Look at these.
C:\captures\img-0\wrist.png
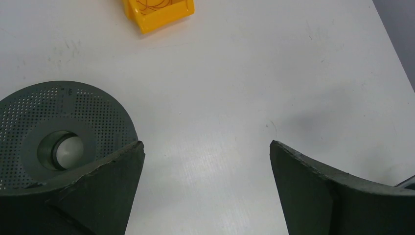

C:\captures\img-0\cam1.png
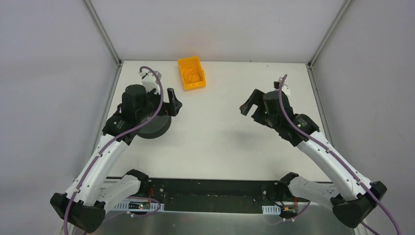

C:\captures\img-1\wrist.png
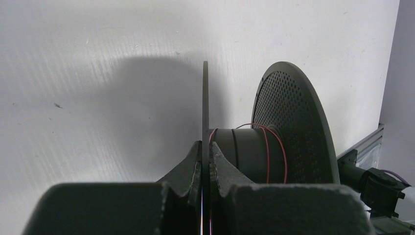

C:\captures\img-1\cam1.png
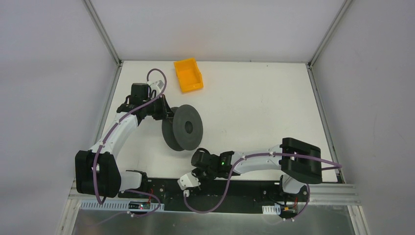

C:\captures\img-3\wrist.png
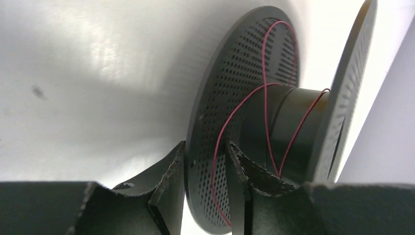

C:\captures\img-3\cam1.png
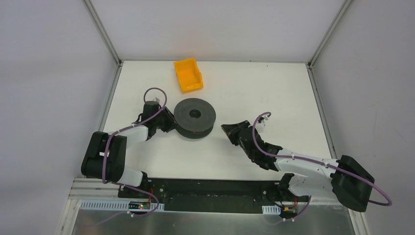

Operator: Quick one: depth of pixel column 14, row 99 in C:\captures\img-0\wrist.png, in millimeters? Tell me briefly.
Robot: Depth: 287 mm.
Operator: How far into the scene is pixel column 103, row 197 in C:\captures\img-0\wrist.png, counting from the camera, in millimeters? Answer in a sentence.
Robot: It's 92 mm away.
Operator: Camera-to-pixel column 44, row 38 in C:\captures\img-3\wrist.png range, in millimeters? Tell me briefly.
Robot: Depth: 88 mm.
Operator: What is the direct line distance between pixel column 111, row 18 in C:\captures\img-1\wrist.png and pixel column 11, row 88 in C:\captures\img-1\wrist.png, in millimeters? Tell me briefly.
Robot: Looks like 105 mm.
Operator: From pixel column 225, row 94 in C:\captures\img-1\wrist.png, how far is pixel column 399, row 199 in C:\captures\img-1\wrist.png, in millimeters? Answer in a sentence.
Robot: I'd say 475 mm.
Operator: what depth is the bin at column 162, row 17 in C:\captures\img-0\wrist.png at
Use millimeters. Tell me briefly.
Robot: 399 mm or so.
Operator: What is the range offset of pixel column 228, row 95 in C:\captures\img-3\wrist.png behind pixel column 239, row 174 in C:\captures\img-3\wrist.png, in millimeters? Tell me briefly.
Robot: About 62 mm.
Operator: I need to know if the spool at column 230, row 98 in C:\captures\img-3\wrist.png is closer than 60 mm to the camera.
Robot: no
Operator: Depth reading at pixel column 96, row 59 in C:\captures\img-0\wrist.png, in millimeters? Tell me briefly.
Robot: 391 mm, roughly.
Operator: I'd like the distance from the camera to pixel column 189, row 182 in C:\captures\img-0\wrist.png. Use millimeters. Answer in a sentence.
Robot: I'd say 387 mm.
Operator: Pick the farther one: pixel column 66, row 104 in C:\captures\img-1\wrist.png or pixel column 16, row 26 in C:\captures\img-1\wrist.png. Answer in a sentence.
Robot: Pixel column 66, row 104 in C:\captures\img-1\wrist.png is further away.
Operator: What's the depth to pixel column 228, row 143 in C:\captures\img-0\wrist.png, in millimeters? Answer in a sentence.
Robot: The depth is 422 mm.
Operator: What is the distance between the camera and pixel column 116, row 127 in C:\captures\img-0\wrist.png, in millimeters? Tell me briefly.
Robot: 312 mm or so.
